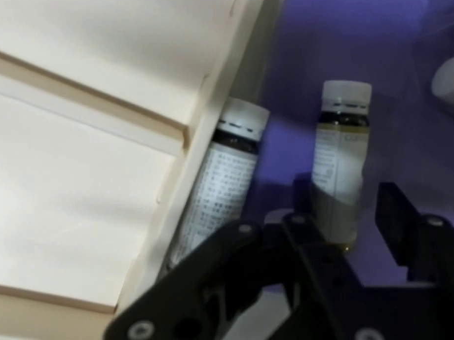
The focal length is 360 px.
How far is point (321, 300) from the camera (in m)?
0.081
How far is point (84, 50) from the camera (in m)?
0.142
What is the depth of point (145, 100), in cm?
15.2
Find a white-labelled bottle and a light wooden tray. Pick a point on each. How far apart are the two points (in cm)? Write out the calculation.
White-labelled bottle: pixel (339, 158), depth ≈ 15.5 cm
Light wooden tray: pixel (62, 202), depth ≈ 14.8 cm
Offset across the image ≈ 11.5 cm
Depth offset = 15.5 - 14.8 = 0.7 cm
Straight-line distance = sqrt(offset across the image^2 + depth offset^2) = sqrt(11.5^2 + 0.7^2) = 11.5 cm
